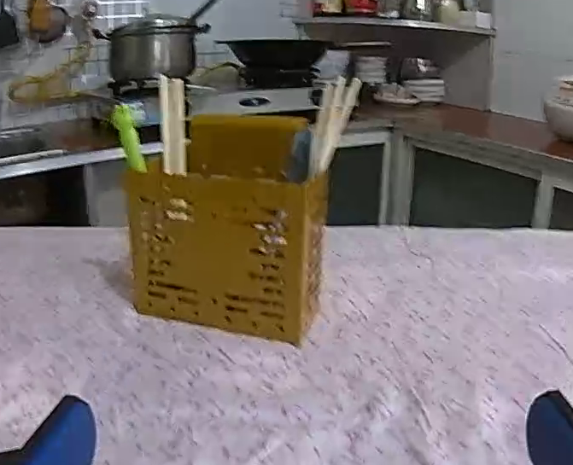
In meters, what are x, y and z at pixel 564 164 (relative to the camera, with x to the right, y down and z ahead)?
(0.646, -0.162, 1.098)

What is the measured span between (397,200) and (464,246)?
1027mm

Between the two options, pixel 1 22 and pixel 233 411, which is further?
pixel 1 22

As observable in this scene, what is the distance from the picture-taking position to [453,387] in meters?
0.356

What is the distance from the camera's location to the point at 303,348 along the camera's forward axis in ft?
1.336

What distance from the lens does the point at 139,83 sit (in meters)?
1.308

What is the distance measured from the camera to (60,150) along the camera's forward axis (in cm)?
106.8

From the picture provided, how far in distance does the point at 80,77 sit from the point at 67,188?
0.556 metres

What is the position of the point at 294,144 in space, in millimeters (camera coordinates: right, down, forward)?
(6, -74, 438)

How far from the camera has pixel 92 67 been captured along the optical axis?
1.541 metres

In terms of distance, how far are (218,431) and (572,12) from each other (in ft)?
5.868

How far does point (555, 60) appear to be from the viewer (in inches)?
62.74

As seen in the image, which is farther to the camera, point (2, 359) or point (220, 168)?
point (220, 168)

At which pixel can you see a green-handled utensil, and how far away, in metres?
[132,139], 0.405 metres

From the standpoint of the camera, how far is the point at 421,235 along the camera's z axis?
0.626 m

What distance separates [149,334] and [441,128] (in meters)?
1.200

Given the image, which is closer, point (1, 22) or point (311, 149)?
point (311, 149)

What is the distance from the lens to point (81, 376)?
14.18 inches
